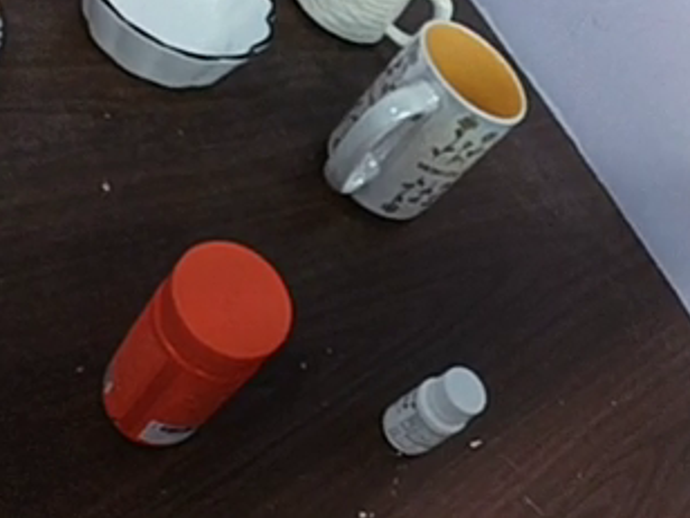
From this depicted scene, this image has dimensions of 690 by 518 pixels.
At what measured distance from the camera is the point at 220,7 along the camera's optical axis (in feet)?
1.735

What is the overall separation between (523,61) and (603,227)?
0.261 meters

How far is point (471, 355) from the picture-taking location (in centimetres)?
50.7

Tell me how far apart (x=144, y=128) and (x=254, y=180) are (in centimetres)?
7.9

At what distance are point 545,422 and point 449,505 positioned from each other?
0.118 meters

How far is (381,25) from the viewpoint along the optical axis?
2.039 feet

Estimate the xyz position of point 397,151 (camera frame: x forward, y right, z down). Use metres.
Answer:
(0.479, 0.033, -0.069)

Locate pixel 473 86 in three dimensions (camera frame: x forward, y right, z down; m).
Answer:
(0.504, 0.087, -0.119)

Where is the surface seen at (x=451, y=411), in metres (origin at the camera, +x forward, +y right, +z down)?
(0.396, 0.056, 0.082)

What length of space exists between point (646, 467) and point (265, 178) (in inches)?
14.23

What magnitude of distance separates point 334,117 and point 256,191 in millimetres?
114

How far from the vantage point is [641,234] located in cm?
79.5

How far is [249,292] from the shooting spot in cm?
29.9

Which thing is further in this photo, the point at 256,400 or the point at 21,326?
the point at 256,400

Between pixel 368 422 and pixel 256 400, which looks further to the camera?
pixel 368 422

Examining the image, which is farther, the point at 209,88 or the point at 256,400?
the point at 209,88

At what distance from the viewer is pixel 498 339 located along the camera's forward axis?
0.529 meters

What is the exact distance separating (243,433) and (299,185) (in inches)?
7.34

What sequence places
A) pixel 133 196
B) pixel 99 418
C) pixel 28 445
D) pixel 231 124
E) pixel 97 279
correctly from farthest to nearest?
pixel 231 124
pixel 133 196
pixel 97 279
pixel 99 418
pixel 28 445

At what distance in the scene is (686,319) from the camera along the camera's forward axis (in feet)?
2.299

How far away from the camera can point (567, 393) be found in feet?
1.767

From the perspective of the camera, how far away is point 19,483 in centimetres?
30.8

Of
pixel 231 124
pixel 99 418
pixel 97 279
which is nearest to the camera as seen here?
pixel 99 418
